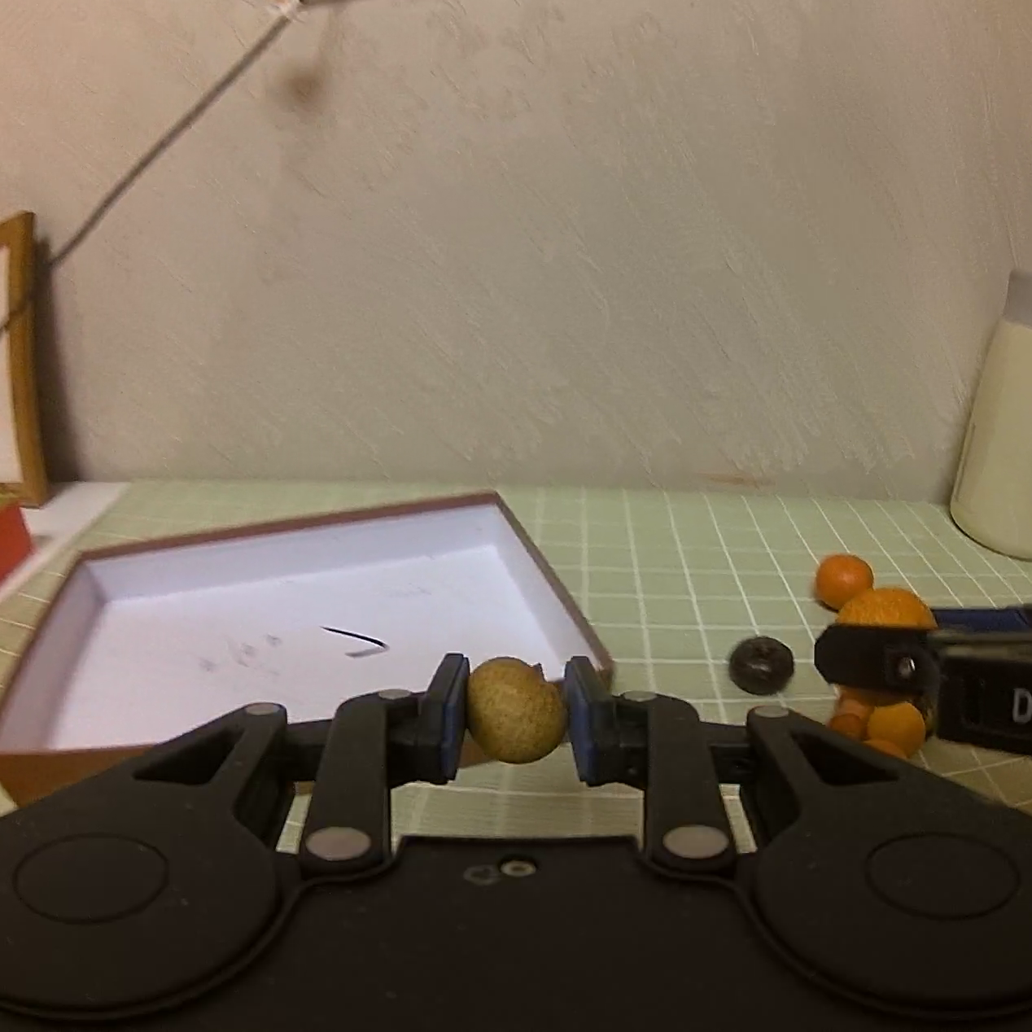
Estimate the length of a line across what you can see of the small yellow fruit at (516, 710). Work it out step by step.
True span: about 2.4 cm
Opposite edges: (516, 659), (516, 763)
Span in pixels = 763 - 659 = 104 px
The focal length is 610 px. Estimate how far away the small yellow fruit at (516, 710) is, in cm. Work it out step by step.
Distance from the camera = focal length * true span / span in pixels = 610 * 2.4 / 104 = 14.1 cm
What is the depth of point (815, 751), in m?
0.083
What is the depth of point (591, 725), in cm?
10.6
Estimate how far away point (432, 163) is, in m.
0.462
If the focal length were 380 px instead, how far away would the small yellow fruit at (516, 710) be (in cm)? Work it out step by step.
Distance from the camera = focal length * true span / span in pixels = 380 * 2.4 / 104 = 8.8 cm
